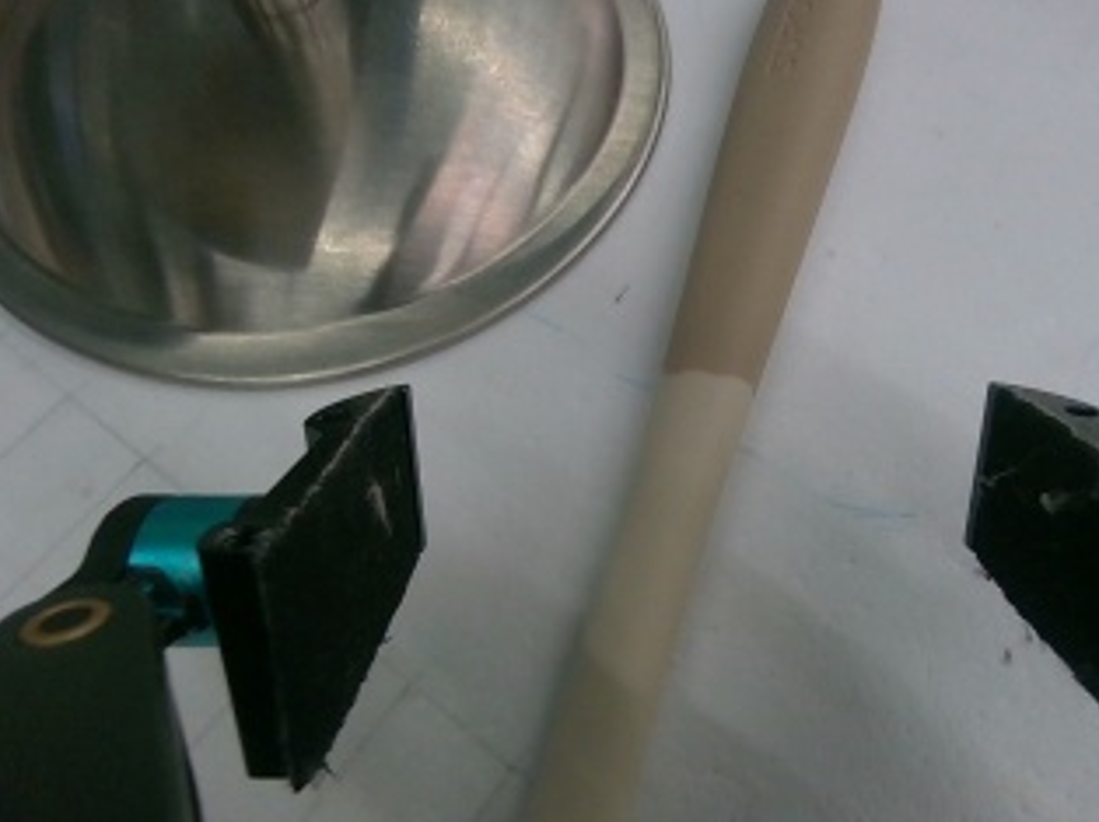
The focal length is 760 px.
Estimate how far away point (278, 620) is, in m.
0.061
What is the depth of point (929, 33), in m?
0.164
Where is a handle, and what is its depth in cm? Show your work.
Location: (698, 442)
Opposite edges: (660, 388), (747, 415)
Size in pixels = sqrt((747 - 660)^2 + (415 - 388)^2) = 91 px
Physical size ≈ 1.4 cm
Distance = focal length * physical size / size in pixels = 760 * 1.4 / 91 = 11.7 cm
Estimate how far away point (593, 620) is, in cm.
11.2
